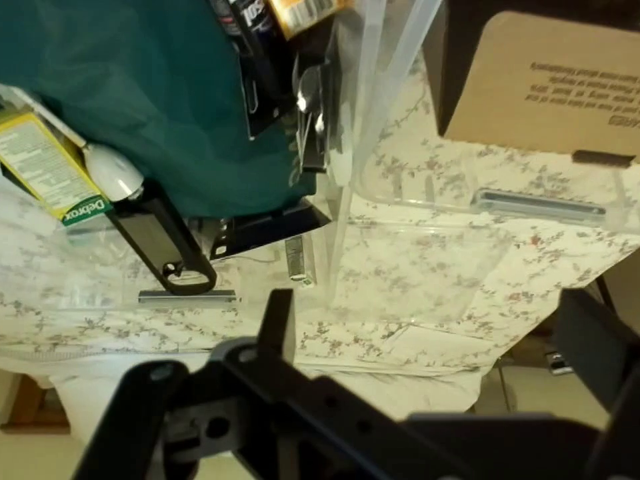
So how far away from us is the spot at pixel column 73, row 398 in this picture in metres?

1.329

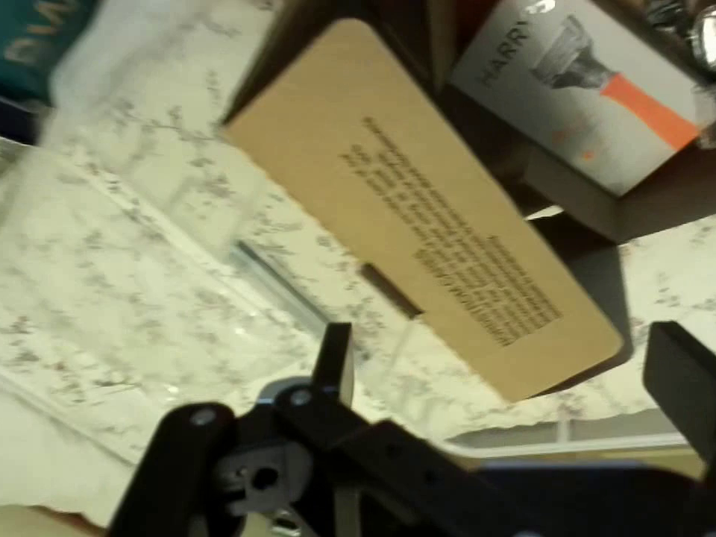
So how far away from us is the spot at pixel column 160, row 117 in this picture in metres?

0.602

